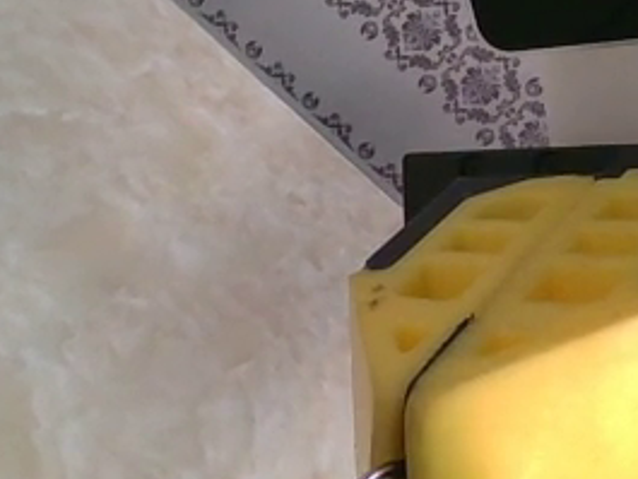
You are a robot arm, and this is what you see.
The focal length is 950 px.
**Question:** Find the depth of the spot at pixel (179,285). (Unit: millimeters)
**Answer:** 494 millimeters

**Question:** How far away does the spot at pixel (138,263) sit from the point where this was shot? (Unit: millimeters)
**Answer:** 487 millimeters

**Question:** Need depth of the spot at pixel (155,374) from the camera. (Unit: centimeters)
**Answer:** 45.0 centimeters

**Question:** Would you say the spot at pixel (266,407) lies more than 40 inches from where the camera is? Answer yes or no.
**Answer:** no

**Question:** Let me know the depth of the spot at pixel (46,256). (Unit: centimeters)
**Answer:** 45.7 centimeters

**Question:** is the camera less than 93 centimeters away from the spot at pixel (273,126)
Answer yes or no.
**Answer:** yes

